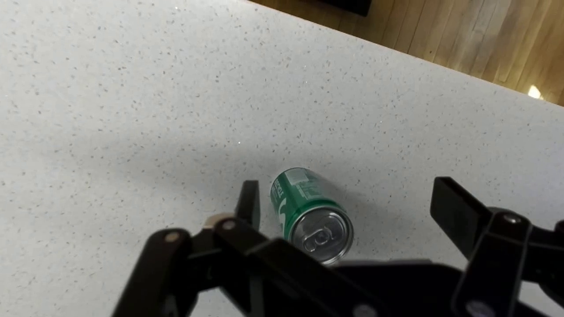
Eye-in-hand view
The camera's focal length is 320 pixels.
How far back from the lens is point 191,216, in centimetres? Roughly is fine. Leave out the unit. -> 33
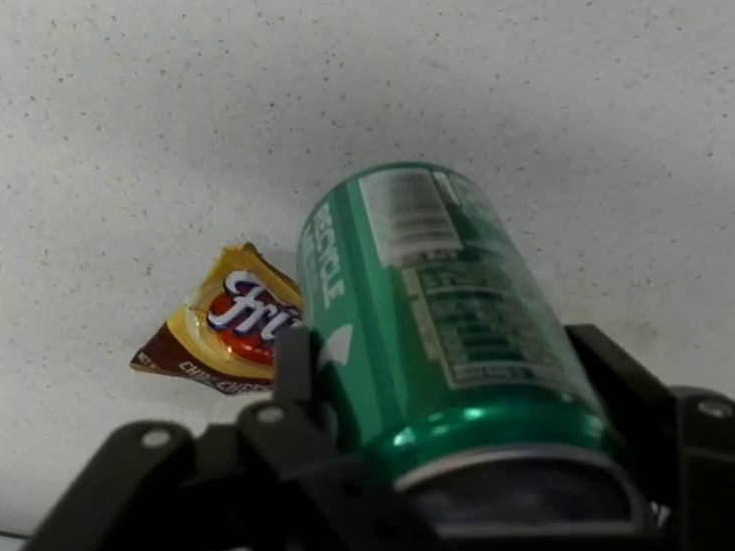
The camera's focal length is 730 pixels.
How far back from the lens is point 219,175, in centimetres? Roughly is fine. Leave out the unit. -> 44
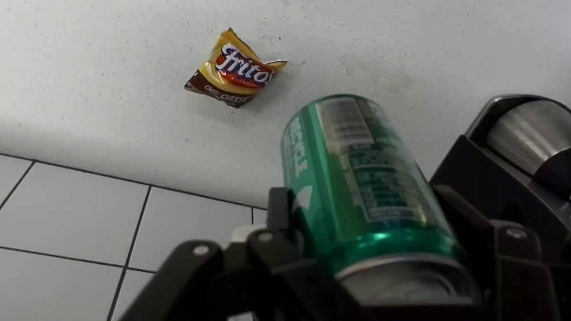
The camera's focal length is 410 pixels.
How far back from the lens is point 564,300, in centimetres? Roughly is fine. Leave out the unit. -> 11
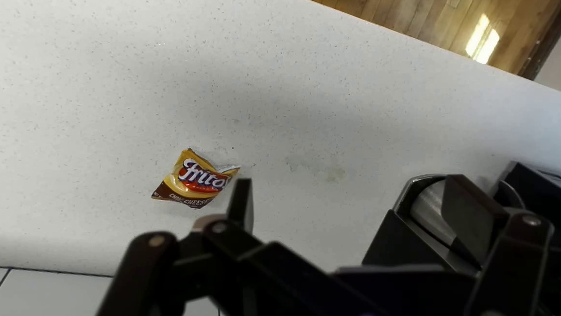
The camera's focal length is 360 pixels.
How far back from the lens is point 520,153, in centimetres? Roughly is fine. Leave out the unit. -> 79
